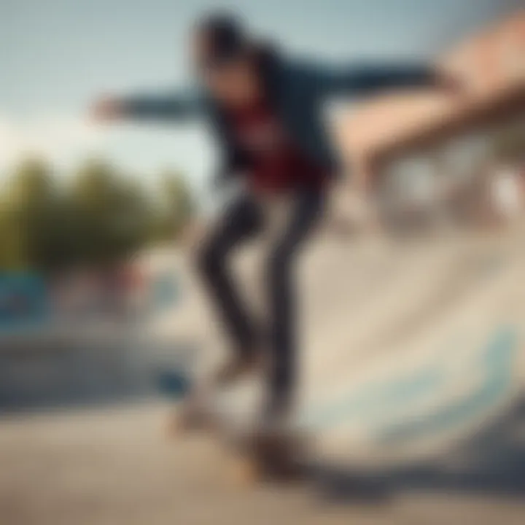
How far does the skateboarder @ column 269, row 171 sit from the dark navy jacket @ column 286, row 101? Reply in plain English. Straight-line distance, the dark navy jacket @ column 286, row 101 to the skateboarder @ column 269, row 171: 0.30 metres.
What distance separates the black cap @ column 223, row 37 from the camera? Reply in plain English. The distance from the camera to the black cap @ column 223, row 37 is 4.95 metres.
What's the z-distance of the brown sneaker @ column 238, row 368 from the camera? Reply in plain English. The brown sneaker @ column 238, row 368 has a depth from the camera of 4.91 metres.
